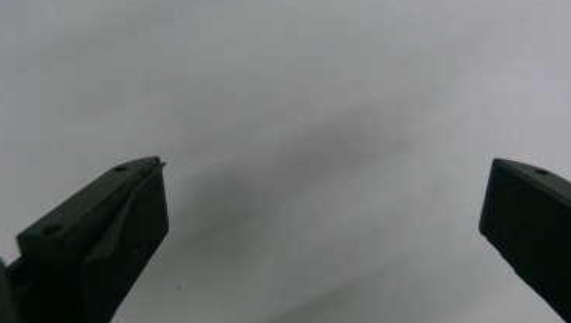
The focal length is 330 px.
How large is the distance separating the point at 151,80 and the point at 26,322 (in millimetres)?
79

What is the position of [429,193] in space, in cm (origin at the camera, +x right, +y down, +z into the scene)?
(6.2, 1.3, 14.1)

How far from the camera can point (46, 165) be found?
0.115m

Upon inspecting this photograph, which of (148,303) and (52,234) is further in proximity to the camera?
(148,303)

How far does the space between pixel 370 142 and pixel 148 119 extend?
83 millimetres

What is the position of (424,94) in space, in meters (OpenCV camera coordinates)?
(0.055, -0.026, 0.130)

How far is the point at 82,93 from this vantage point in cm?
11.1

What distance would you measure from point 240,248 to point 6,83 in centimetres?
9.7

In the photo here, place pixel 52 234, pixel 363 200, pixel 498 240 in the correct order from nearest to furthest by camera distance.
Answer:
pixel 52 234 → pixel 498 240 → pixel 363 200

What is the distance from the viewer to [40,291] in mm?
57

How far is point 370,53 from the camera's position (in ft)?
0.404

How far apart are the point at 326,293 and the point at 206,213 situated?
63mm

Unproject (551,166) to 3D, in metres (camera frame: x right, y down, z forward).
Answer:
(0.122, 0.002, 0.148)

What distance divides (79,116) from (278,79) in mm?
69

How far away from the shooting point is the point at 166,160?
0.397ft

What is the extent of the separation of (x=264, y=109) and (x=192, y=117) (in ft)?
0.085

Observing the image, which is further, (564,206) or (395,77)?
(395,77)

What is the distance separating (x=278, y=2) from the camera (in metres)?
0.114

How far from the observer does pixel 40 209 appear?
0.118 metres

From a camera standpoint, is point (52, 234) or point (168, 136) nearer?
point (52, 234)

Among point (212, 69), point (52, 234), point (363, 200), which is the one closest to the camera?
point (52, 234)

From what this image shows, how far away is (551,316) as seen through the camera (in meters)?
0.171

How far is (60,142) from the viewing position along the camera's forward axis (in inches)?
4.48
